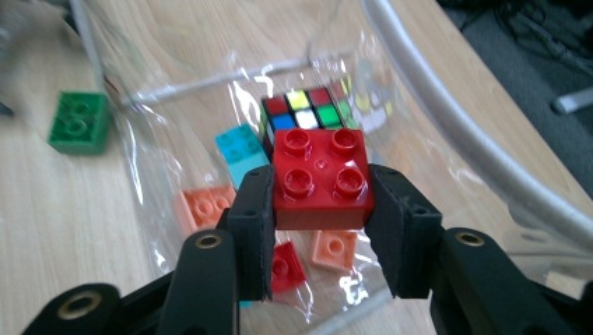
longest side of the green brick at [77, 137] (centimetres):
5.2
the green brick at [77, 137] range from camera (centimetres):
23.3
